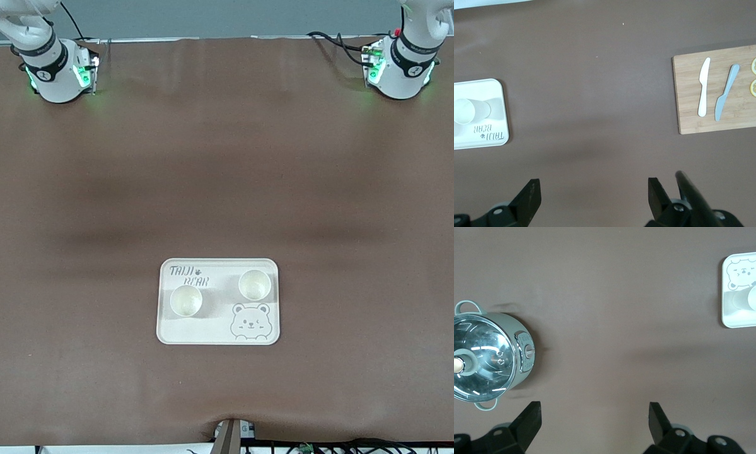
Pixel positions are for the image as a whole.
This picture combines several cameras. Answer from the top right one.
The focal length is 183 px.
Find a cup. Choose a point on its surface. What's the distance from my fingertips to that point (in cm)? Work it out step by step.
Where the fingertips would meet: pixel (593, 181), depth ≈ 16.4 cm
Cup: pixel (464, 110), depth ≈ 54.9 cm
Ahead = object depth - fingertip depth = 54.9 - 16.4 = 38.5 cm
Right of the fingertips ≈ -41.9 cm
Down from the fingertips ≈ -7.0 cm
Straight-line distance = √(ahead² + right² + down²) = √(38.5² + (-41.9)² + (-7.0)²) = 57.3 cm
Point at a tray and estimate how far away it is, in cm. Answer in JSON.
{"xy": [482, 136], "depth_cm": 61.3}
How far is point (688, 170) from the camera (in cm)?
57.6
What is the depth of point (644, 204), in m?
0.59
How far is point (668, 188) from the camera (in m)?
0.58
